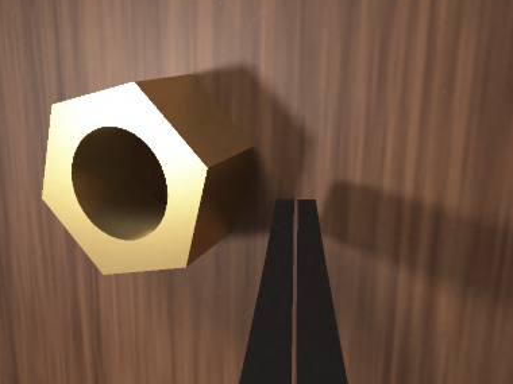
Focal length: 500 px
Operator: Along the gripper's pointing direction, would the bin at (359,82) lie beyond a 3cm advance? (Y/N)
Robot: N
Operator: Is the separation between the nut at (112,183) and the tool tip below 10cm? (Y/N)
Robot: Y
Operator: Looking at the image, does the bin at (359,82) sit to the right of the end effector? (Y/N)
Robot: Y
